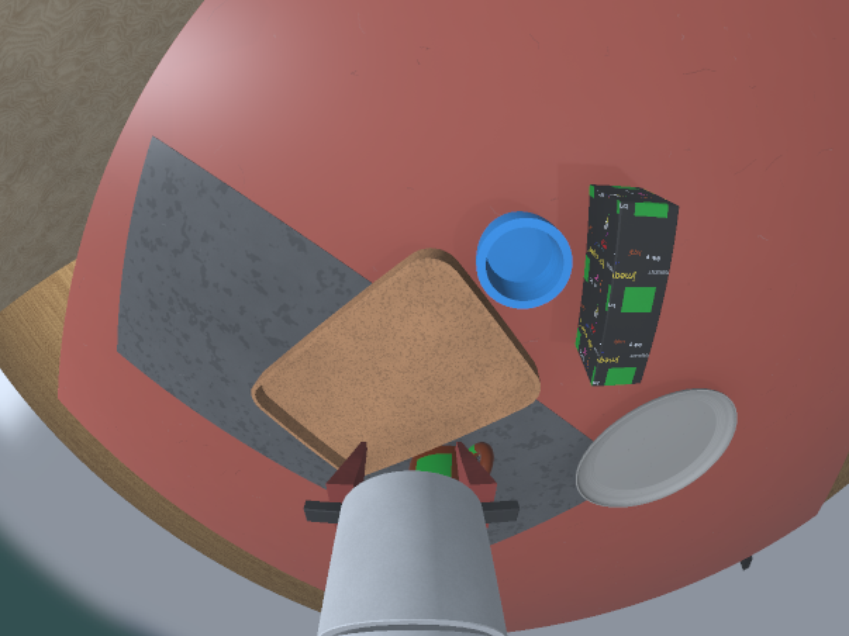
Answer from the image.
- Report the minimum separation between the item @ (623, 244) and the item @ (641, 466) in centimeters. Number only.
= 6.0
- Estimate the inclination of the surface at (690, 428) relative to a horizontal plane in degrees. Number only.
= 0
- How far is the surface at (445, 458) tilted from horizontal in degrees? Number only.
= 89
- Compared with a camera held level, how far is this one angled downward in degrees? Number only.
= 59
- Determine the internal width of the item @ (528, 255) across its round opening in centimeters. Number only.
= 4.2
